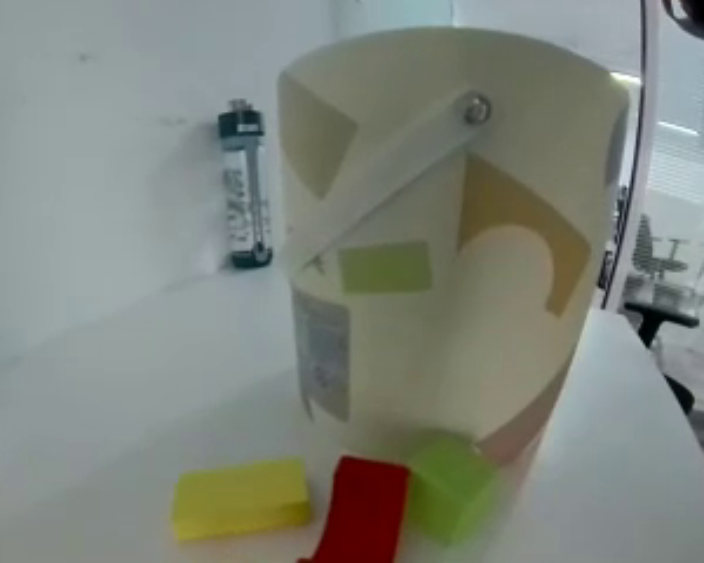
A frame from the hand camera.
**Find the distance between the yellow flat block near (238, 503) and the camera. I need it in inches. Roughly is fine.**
5 in

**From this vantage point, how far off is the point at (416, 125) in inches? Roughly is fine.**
5 in

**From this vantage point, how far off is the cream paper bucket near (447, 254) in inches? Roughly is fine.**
5 in

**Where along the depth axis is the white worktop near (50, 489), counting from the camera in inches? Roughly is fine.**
5 in

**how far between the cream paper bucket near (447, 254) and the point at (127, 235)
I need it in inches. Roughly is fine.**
17 in

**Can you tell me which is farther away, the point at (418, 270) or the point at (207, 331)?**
the point at (207, 331)

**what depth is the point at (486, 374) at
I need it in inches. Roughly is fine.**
6 in

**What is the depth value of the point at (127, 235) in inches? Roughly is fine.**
17 in

